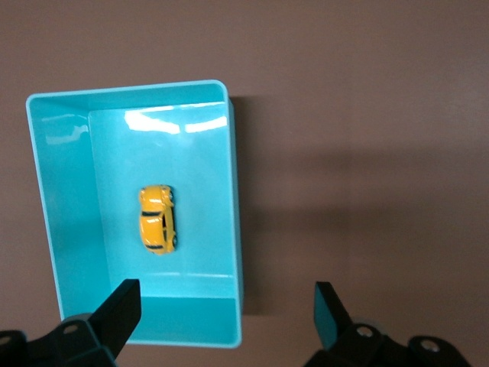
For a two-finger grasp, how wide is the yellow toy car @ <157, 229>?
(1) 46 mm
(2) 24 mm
1
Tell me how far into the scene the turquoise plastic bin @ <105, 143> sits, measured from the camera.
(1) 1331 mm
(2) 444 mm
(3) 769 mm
2
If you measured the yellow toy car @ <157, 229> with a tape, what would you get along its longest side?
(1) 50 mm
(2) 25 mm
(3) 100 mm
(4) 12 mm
3
